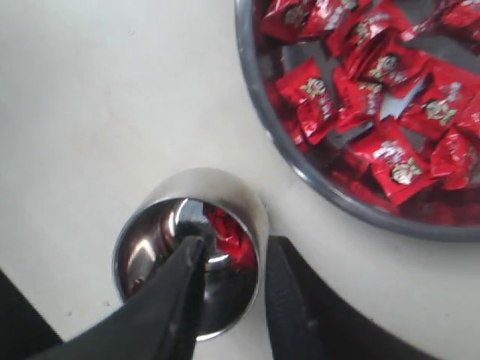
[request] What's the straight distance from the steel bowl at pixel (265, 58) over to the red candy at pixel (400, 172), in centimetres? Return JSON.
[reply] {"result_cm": 10}
